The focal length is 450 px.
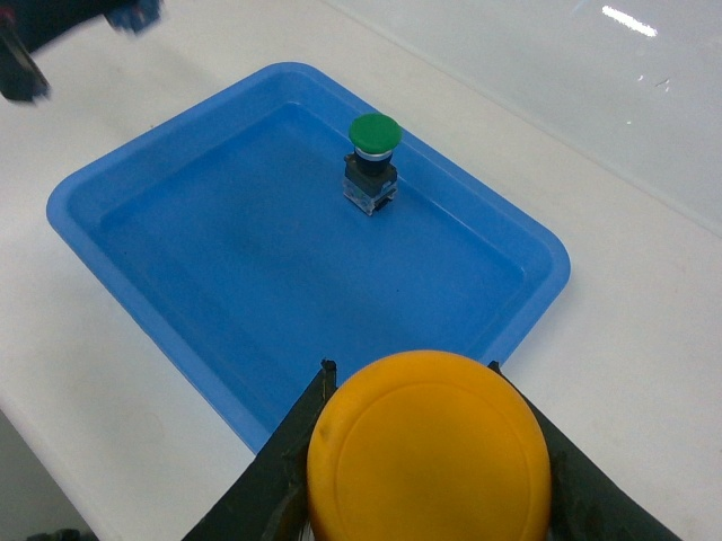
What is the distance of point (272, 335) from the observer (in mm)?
316

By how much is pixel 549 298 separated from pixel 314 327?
0.554ft

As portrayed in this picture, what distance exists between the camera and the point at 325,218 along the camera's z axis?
1.220ft

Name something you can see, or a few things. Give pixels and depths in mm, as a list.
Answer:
- yellow-capped push-button switch [429,445]: 69 mm

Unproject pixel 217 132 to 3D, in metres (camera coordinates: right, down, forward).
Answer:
(-0.135, -0.130, 0.397)

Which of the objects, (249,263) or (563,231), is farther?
(563,231)

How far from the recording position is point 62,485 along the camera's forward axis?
0.264 m

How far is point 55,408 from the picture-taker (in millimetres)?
285

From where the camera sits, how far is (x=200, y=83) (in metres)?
0.446

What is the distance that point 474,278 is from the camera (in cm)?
35.4

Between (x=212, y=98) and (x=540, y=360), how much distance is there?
0.345 m

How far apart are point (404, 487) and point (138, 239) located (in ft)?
1.121

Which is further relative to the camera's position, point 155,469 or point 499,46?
point 499,46

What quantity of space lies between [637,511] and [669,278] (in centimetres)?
37.8

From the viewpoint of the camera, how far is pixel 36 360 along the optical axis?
11.77 inches

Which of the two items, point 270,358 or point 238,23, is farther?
point 238,23

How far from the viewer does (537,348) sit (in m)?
0.330

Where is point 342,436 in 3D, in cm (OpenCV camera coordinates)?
(-0.4, 2.4, 6.9)
